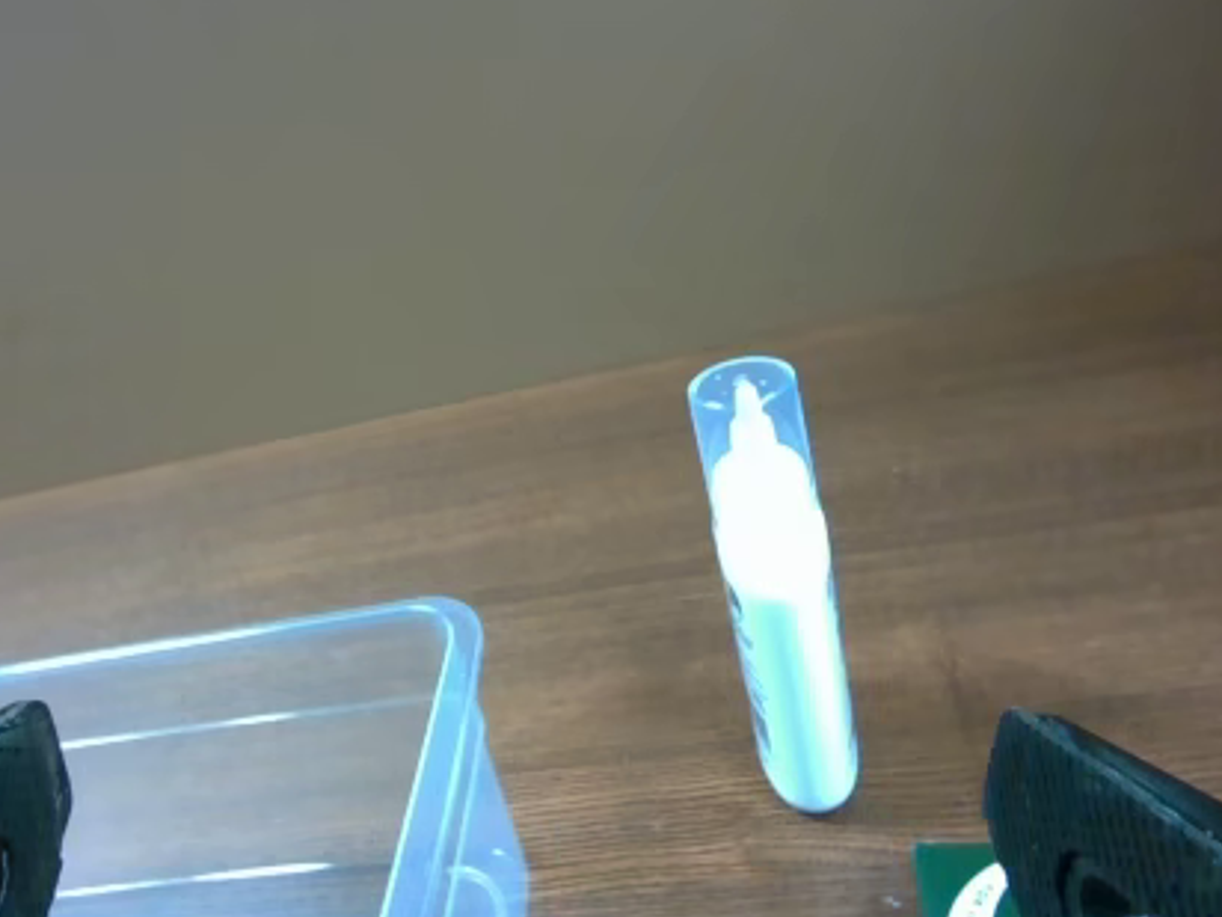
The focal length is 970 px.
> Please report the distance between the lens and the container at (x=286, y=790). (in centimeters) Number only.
32.0
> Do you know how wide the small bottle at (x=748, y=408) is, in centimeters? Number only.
2.8
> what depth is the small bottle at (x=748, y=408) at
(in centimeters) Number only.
26.1
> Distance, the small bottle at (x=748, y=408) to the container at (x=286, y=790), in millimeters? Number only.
201
